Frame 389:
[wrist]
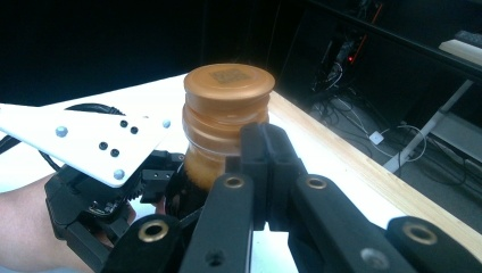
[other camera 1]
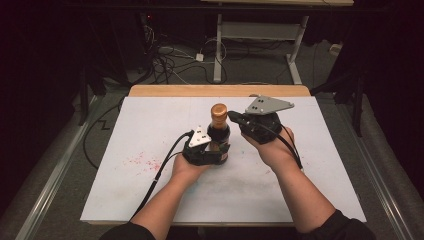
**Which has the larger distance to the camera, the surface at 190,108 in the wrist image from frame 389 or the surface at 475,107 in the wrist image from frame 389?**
The surface at 475,107 in the wrist image from frame 389.

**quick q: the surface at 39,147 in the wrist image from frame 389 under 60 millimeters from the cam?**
No.

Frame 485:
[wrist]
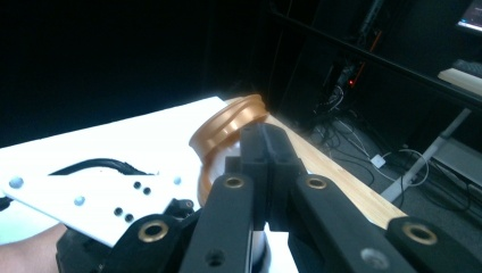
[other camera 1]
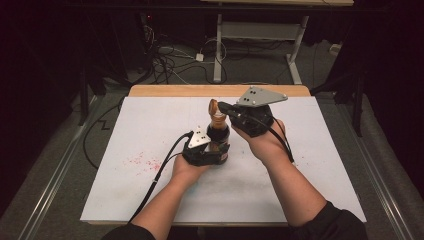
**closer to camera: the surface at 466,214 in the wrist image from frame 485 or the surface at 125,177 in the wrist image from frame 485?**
The surface at 125,177 in the wrist image from frame 485.

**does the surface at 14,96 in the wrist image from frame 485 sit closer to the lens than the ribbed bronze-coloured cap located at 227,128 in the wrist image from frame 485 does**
No.

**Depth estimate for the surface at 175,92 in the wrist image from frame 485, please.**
1198 millimeters.

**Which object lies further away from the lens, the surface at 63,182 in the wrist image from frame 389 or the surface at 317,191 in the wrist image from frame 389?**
The surface at 63,182 in the wrist image from frame 389.

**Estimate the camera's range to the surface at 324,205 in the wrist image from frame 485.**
61 millimeters.

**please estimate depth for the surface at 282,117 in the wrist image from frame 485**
1607 millimeters.

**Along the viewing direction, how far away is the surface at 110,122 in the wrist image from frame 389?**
133 millimeters.

